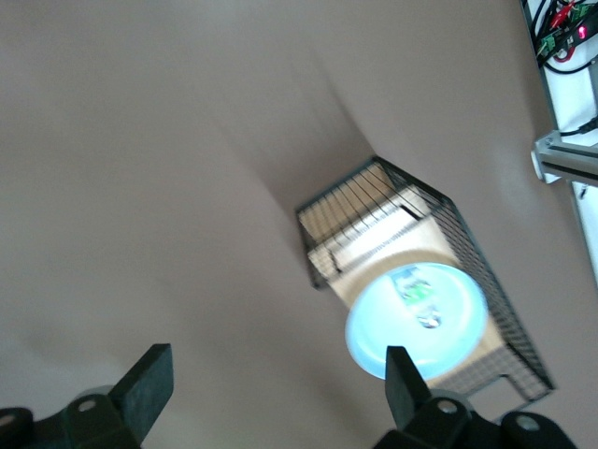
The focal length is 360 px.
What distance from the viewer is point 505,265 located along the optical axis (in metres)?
0.665

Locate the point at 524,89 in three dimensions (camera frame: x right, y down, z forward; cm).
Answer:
(34.5, -21.6, 55.6)

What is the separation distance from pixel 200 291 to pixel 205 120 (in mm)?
285

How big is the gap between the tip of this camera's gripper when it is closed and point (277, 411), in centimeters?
64.8

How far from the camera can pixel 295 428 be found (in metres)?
0.755

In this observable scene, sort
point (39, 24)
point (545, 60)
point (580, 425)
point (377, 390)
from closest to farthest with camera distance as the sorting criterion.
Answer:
point (39, 24) < point (545, 60) < point (377, 390) < point (580, 425)

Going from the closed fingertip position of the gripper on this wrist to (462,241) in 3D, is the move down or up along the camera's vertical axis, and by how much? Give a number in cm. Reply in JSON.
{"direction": "up", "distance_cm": 4.7}

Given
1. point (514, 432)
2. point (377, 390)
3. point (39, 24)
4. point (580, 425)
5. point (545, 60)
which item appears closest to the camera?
point (514, 432)

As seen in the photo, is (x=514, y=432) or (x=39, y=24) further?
(x=39, y=24)

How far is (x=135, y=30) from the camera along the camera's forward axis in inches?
18.93

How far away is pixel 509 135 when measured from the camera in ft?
1.901

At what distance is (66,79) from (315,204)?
39.3 centimetres

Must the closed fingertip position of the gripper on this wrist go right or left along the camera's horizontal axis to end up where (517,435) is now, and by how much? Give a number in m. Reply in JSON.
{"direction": "right", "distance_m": 0.065}

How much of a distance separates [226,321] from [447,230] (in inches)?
16.10

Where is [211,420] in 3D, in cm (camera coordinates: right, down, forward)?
(-18.2, 38.7, 72.5)

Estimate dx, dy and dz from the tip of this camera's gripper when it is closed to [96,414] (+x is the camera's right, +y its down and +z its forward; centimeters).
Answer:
(-4.6, -1.1, -6.5)

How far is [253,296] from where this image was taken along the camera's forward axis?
0.636 m

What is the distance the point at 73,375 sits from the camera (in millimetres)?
657

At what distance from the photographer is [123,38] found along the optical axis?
1.583 feet

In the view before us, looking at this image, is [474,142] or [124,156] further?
[474,142]

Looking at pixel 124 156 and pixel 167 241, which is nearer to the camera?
pixel 124 156

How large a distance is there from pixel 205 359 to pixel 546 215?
2.199ft

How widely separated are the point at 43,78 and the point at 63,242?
24.3 centimetres

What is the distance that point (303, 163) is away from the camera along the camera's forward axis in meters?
0.564

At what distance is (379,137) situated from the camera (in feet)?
1.839

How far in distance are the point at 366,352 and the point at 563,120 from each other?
1.598 ft

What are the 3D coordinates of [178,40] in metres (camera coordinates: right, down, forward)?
(-0.168, -0.256, 0.490)
